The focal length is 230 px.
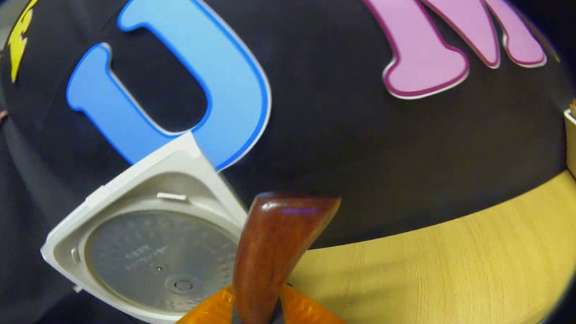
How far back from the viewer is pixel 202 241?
17.7 centimetres

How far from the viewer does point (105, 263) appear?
0.148 meters

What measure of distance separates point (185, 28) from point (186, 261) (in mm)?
276

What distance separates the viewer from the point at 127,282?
0.163m

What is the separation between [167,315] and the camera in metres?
0.194

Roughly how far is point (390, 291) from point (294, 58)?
440mm

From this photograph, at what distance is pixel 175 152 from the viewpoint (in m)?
0.143

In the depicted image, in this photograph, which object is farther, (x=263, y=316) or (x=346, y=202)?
(x=346, y=202)

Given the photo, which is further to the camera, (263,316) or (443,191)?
(443,191)

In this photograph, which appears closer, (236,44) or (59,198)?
(236,44)

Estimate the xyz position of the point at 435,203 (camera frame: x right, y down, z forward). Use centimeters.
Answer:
(28.6, 7.9, 36.5)

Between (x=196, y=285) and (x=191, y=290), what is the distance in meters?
0.013

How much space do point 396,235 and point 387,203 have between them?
155 mm

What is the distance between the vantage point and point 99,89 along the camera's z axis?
23.3 cm

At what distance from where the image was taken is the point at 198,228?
172mm

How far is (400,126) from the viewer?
26.7 cm

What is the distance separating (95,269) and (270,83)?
298 millimetres

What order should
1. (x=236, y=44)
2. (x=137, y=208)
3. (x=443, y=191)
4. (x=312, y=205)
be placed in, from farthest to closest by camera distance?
1. (x=443, y=191)
2. (x=236, y=44)
3. (x=137, y=208)
4. (x=312, y=205)

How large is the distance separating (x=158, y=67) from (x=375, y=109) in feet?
0.871

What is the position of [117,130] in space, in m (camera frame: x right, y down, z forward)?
(-0.257, -0.063, 0.278)

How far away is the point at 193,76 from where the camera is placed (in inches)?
9.12

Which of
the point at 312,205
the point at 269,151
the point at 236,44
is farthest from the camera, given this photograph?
the point at 269,151

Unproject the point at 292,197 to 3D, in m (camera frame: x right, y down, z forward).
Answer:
(0.002, 0.014, 0.077)
